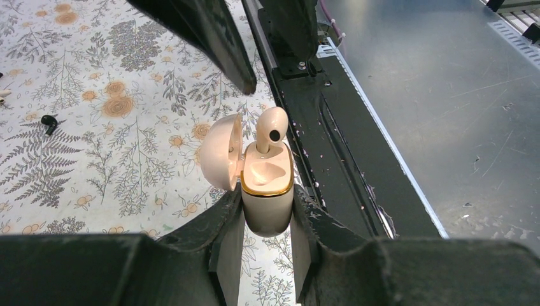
[request] Edge to edge, how wide is the whitish earbud at (272, 122)? Give it in metres.
[reply] 0.014m.
[request] Which one is closer up, the black earbud at (49, 121) or the whitish charging case at (263, 170)?
Options: the black earbud | the whitish charging case
[reply] the whitish charging case
[request] Where along the depth axis is the whitish earbud at (272, 122), counting from the camera?
Options: 0.197m | 0.129m
[reply] 0.129m
[request] How long is the whitish earbud at (272, 122) from one end to the other?
Options: 0.146m | 0.041m | 0.022m | 0.077m
[reply] 0.022m
